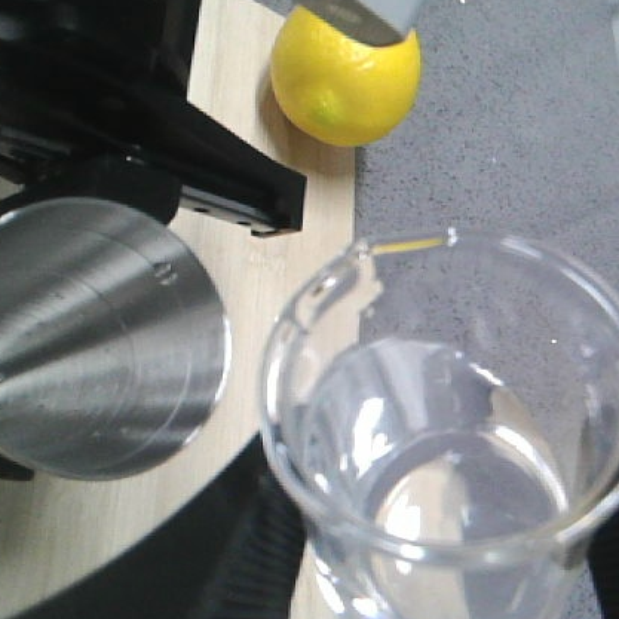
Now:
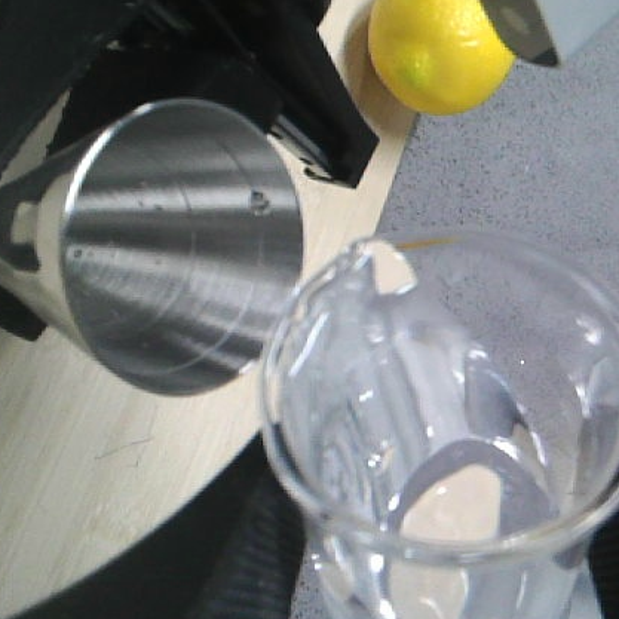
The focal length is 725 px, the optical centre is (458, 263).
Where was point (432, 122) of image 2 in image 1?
[379, 151]
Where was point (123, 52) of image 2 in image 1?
moved
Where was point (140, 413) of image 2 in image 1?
hidden
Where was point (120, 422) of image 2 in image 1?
hidden
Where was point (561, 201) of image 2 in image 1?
[542, 177]
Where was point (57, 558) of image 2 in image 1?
out of view
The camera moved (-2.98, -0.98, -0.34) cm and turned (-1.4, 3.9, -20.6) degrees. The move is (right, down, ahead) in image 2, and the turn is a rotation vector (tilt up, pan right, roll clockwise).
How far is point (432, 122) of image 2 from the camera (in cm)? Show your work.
Same point in image 1: (379, 151)
Lens distortion: small
Corrected for the turn = (379, 151) rotated by (1.4, -3.9, 20.6) degrees = (378, 102)
Parallax in x = 378 - 432 = -54 px
Pixels from centre = 378 - 458 = -80 px
Depth = (focal length × move right - pixels from centre × move ahead) / parallax = (725 × (-2.98) - (-80) × (-0.34)) / (-54) = (-2160.5 - 27.2) / (-54) = -2187.7 / (-54) = 40.5 cm
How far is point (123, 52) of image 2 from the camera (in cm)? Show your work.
Same point in image 1: it moved, so can't triangulate
Depth ≈ 14.5 cm
